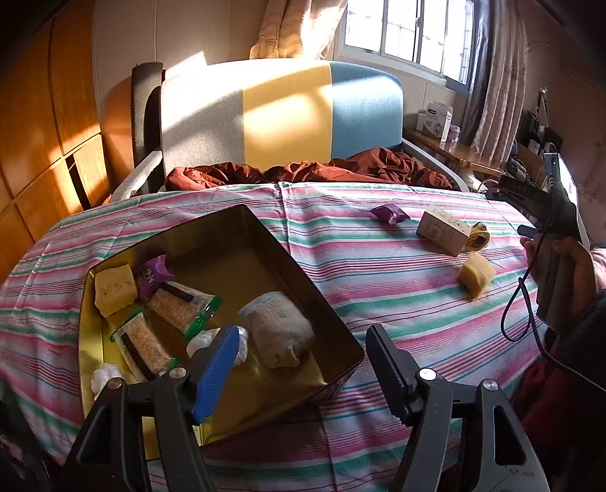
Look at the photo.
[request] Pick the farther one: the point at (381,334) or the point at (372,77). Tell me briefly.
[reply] It's the point at (372,77).
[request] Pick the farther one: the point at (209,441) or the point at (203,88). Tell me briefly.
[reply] It's the point at (203,88).
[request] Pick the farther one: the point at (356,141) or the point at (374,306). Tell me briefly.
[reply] It's the point at (356,141).
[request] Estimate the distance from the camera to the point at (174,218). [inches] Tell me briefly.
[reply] The camera is 15.4 inches from the point at (174,218).
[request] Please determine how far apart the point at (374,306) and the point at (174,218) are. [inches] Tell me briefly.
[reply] approx 14.9 inches
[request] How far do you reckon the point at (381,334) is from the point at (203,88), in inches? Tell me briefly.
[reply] roughly 41.9 inches
